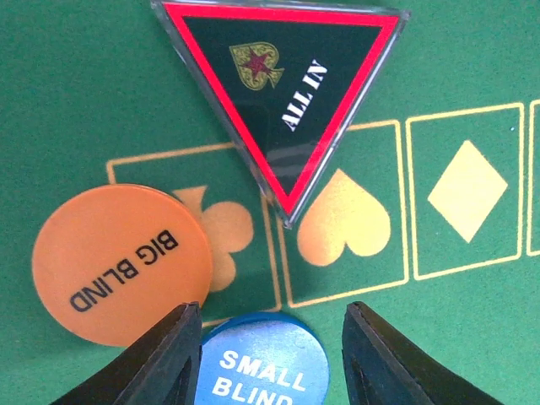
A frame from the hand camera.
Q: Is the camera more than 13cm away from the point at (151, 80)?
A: No
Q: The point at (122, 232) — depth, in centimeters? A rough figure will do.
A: Approximately 9cm
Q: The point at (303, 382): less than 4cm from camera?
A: No
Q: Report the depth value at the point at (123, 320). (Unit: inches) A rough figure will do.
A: Approximately 4in
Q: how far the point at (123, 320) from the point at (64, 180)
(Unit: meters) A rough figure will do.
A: Approximately 0.04m
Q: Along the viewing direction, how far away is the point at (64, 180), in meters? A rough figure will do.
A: Approximately 0.09m
